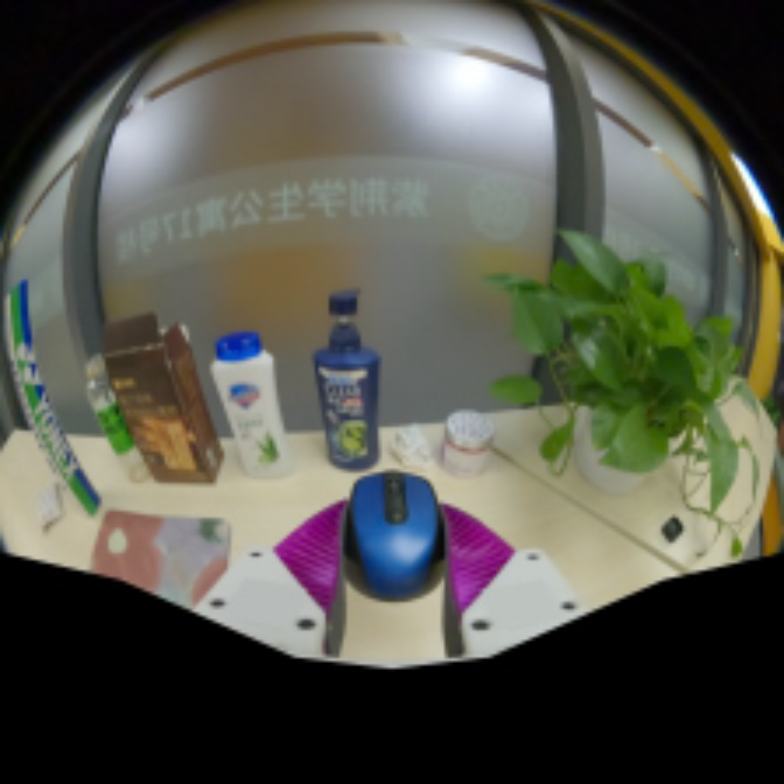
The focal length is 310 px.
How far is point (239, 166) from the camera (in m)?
0.340
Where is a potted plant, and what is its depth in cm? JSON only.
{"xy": [649, 386], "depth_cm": 25.1}
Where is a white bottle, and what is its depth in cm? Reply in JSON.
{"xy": [243, 372], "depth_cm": 31.6}
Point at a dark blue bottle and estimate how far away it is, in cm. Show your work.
Position in the image: (348, 372)
Opposite edges: (316, 381), (376, 381)
Apparent size = 376 - 316 = 60 px
Real size: about 7.1 cm
Depth = focal length * real size / apparent size = 310 * 7.1 / 60 = 36.7 cm
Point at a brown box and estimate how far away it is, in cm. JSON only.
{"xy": [152, 376], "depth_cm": 27.8}
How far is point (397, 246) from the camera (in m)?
0.462
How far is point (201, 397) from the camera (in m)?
0.364
